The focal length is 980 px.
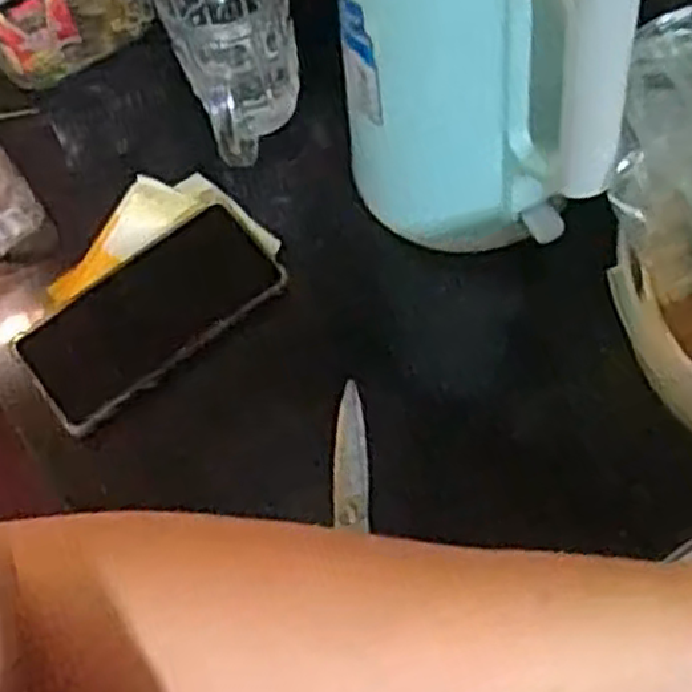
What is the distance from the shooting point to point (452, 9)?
0.467m

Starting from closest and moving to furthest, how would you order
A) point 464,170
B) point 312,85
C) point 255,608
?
point 255,608, point 464,170, point 312,85

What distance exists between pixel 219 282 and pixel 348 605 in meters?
0.341

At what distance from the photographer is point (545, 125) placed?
0.497 meters

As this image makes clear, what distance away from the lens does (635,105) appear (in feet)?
1.528

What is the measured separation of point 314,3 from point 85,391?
310 millimetres

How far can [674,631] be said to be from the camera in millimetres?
281

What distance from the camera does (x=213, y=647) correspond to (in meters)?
0.309

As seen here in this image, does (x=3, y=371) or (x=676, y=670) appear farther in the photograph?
(x=3, y=371)

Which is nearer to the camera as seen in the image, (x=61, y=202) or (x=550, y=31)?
(x=550, y=31)

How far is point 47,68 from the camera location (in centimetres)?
72.4

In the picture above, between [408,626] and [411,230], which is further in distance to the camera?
[411,230]

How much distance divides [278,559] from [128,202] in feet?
1.279

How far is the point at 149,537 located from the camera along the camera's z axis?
1.071 ft

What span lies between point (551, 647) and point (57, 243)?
1.728 feet

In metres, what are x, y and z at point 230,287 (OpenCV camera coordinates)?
(-0.072, -0.036, 0.616)

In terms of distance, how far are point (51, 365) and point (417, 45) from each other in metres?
0.291

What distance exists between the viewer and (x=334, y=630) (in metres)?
0.306

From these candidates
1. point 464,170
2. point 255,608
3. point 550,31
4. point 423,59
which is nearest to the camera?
point 255,608

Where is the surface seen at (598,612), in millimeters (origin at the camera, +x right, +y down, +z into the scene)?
(75, 79, 290)

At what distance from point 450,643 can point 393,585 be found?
25 mm

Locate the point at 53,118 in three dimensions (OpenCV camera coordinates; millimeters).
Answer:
(-214, -167, 732)

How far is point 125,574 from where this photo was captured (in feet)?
1.040
